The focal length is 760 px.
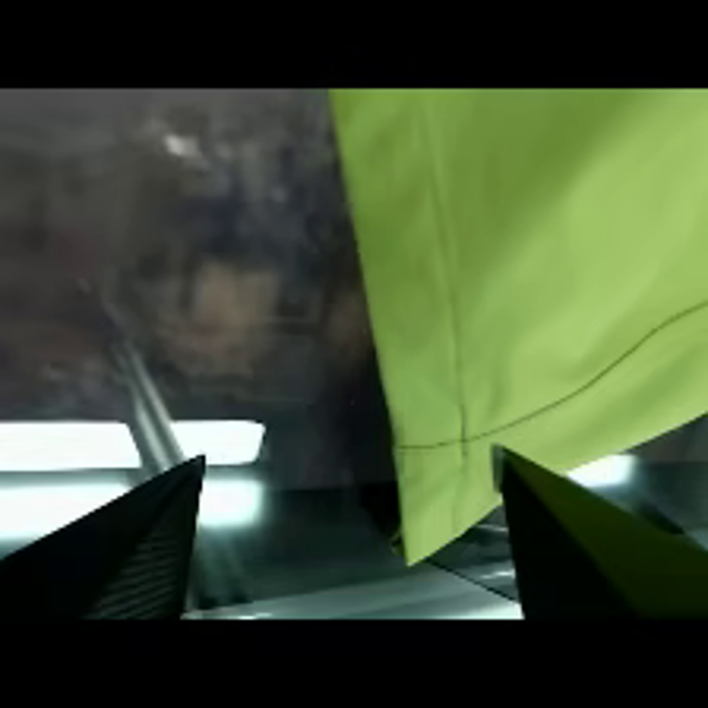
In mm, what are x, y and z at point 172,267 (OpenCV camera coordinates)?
(-36, -22, 171)

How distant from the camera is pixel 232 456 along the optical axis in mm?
205

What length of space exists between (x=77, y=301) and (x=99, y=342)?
0.011m

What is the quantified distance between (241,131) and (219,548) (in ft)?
0.384

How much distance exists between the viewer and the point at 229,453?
204mm

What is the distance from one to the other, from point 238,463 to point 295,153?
0.276 ft

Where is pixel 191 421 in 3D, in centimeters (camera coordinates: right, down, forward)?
(-3.5, 1.4, 19.3)

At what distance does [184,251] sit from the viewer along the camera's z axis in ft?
0.560

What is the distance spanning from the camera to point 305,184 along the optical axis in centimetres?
17.6

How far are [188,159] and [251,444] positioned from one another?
7.9cm

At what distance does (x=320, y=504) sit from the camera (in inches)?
9.00

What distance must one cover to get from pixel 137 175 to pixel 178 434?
0.067 metres

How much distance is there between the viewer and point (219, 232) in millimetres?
172

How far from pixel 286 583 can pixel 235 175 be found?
131 millimetres

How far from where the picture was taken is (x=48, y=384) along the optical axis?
6.75 inches

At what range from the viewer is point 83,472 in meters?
0.186

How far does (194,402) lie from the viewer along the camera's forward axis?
0.191 metres

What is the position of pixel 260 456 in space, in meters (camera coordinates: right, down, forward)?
(-0.019, 0.025, 0.209)
